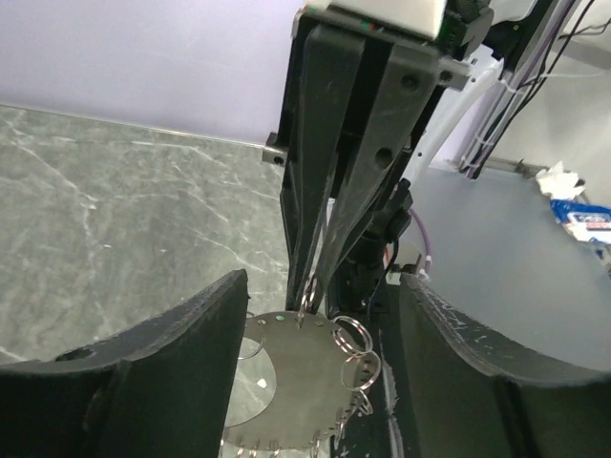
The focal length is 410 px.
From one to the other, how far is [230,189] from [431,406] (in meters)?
0.584

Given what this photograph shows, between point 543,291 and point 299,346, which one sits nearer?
point 299,346

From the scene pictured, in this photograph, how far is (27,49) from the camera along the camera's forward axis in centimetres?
67.9

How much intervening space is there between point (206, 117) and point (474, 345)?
2.461 feet

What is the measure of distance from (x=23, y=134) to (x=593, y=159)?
128.1 centimetres

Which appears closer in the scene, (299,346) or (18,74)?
(299,346)

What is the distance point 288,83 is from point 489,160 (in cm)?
77.9

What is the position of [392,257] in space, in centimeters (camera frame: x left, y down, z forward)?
(-12.5, 4.0, 58.0)

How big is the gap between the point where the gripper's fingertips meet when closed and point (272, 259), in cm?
42.3

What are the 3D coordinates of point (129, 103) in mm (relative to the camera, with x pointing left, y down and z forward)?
(305, -219, 744)

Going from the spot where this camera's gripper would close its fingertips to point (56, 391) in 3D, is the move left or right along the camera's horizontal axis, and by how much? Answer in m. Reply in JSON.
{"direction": "left", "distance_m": 0.036}

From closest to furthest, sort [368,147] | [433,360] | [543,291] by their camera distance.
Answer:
[433,360]
[368,147]
[543,291]

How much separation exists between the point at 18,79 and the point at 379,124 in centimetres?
76.8

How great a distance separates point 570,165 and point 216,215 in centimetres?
98.0

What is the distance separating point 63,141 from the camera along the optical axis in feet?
2.154

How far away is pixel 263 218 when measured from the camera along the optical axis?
0.619m

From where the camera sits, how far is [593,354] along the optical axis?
0.546 meters

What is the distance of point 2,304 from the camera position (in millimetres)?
461

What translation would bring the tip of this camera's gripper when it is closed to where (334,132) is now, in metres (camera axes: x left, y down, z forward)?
(-0.006, -0.059, 0.024)

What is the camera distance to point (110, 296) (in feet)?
1.604

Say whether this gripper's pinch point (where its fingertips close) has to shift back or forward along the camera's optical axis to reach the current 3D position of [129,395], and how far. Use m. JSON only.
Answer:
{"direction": "back", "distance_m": 0.082}

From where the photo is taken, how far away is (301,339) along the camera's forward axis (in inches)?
7.40

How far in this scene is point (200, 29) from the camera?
2.136 feet

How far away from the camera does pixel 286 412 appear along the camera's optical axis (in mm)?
196

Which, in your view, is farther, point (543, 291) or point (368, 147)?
point (543, 291)

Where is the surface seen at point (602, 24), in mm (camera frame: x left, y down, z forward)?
(-492, -339, 638)

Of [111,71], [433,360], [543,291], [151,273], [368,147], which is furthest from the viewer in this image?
[111,71]
